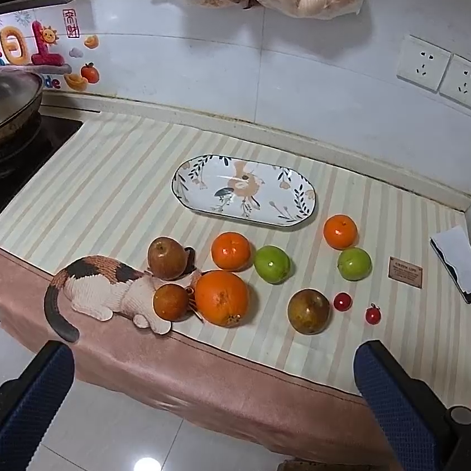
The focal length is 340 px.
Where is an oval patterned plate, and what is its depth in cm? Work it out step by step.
Position in the image: (296, 221)
Opposite edges: (173, 176), (315, 205)
Apparent size = sqrt((315 - 173)^2 + (205 - 176)^2) = 145 px
Real size: about 27.8 cm
Distance from the camera = focal length * real size / apparent size = 340 * 27.8 / 145 = 65.2 cm
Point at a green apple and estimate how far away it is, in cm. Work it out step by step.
Position in the image: (271, 264)
Opposite edges: (257, 249), (287, 279)
Apparent size = sqrt((287 - 257)^2 + (279 - 249)^2) = 42 px
Real size: about 6.7 cm
Distance from the camera = focal length * real size / apparent size = 340 * 6.7 / 42 = 54.2 cm
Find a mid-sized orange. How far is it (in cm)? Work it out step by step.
Position in the image: (231, 251)
Opposite edges: (210, 249), (253, 254)
Apparent size = sqrt((253 - 210)^2 + (254 - 249)^2) = 43 px
Real size: about 6.8 cm
Distance from the camera = focal length * real size / apparent size = 340 * 6.8 / 43 = 53.8 cm
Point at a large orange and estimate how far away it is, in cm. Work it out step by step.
Position in the image: (221, 298)
Opposite edges: (194, 294), (249, 302)
Apparent size = sqrt((249 - 194)^2 + (302 - 294)^2) = 56 px
Real size: about 7.8 cm
Distance from the camera = focal length * real size / apparent size = 340 * 7.8 / 56 = 47.4 cm
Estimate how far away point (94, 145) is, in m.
0.753
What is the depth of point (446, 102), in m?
0.498
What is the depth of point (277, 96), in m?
0.653
